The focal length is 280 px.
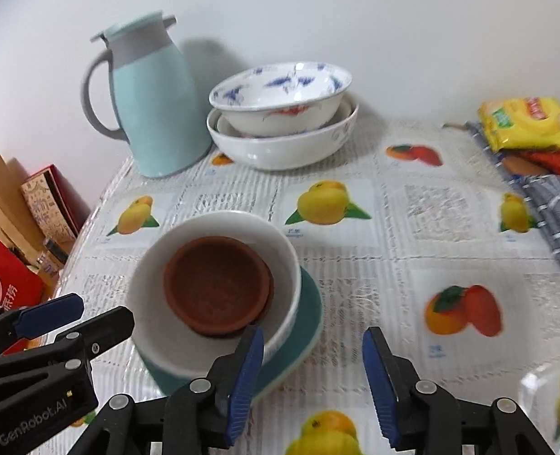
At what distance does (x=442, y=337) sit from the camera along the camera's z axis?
18.6cm

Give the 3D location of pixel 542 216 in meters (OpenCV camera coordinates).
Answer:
(0.317, -0.027, 0.232)

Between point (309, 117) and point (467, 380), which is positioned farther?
point (309, 117)

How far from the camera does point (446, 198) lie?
0.282 m

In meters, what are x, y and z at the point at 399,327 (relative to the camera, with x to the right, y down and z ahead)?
(0.095, 0.079, 0.199)

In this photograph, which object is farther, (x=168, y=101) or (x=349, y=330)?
(x=168, y=101)

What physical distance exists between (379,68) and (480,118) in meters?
0.188

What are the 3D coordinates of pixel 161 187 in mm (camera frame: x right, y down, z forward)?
(-167, -59, 369)

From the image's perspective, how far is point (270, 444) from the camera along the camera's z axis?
154 mm

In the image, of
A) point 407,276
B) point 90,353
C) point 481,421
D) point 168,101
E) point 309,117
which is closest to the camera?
point 481,421

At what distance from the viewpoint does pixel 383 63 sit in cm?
37.6

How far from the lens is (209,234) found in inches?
8.20

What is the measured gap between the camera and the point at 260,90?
15.34 inches

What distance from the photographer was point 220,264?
195 mm

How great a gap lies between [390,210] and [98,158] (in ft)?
1.960

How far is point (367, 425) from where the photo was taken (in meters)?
0.153

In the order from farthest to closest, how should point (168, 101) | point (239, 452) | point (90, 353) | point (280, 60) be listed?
point (280, 60) → point (168, 101) → point (239, 452) → point (90, 353)

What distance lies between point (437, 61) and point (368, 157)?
23.4 centimetres

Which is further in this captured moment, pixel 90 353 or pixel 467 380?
pixel 467 380

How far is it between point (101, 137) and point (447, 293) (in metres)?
0.647

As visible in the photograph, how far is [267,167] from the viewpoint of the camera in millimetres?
320

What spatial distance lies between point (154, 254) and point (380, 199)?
23.1 centimetres

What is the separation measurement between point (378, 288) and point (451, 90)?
0.400m
